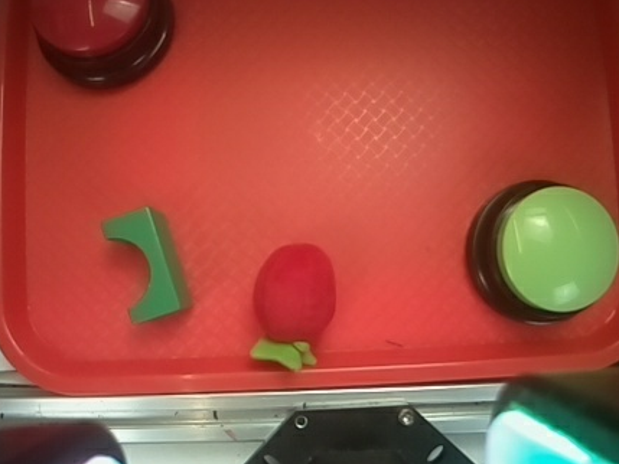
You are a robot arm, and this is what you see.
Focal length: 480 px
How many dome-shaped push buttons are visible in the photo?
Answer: There are two dome-shaped push buttons.
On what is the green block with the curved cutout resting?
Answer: On a red tray
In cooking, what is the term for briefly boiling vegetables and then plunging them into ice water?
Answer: Blanching
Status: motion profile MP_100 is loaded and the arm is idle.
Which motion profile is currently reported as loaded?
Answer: The loaded motion profile is MP_100.
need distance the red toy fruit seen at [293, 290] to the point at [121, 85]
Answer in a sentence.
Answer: The red toy fruit seen at [293, 290] and the point at [121, 85] sit about 17.1 centimetres from each other.
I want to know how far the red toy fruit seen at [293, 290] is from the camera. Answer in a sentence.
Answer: The range from the camera to the red toy fruit seen at [293, 290] is 24.6 centimetres.
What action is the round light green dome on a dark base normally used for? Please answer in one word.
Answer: Pressing
